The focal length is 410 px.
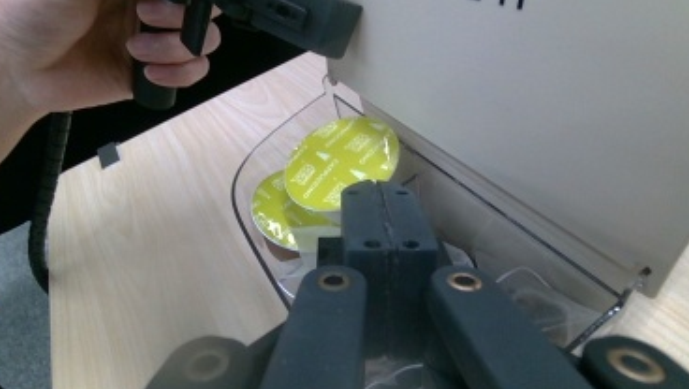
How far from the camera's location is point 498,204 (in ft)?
0.47

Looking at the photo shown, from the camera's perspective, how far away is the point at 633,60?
8.5 centimetres

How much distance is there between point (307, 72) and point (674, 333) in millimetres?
424

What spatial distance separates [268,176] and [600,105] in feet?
0.50

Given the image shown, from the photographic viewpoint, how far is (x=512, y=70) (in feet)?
0.37

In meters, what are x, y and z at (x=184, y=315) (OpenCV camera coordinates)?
(-0.112, 0.085, 0.283)

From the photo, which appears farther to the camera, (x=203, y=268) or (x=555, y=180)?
(x=203, y=268)

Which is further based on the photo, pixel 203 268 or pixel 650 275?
pixel 203 268

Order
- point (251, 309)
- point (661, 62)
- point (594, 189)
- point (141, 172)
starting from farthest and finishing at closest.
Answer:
1. point (141, 172)
2. point (251, 309)
3. point (594, 189)
4. point (661, 62)

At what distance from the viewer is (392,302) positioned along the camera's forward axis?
8.4 cm

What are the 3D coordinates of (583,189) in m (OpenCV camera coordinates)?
(0.062, -0.001, 0.106)

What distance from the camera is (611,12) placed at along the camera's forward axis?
0.09m

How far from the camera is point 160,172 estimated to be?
0.42m

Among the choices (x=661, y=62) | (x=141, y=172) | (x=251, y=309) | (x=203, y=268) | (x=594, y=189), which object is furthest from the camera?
(x=141, y=172)

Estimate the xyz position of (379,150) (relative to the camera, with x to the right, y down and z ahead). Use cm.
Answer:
(1.5, -1.9, 17.4)

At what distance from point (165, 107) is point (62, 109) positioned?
56 mm

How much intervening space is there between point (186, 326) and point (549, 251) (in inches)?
9.37

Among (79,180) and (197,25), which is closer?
(197,25)

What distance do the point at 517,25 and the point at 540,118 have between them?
2.5 cm

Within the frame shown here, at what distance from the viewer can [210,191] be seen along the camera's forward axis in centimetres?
37.6

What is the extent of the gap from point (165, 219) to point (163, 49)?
7.46 inches

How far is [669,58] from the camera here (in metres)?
0.08

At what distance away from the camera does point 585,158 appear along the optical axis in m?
0.10
